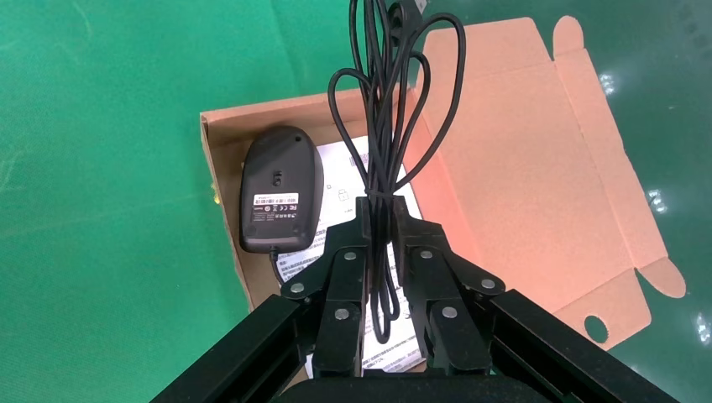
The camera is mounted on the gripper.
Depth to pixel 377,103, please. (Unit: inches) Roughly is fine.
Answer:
Its depth is about 6 inches.
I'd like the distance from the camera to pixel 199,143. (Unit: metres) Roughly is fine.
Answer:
The depth is 0.31 metres.
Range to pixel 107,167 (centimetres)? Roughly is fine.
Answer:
That's 28 centimetres.
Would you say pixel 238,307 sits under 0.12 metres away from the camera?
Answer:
no
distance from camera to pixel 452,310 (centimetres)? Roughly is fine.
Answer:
9 centimetres or so.
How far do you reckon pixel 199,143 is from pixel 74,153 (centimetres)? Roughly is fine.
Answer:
My estimate is 9 centimetres.
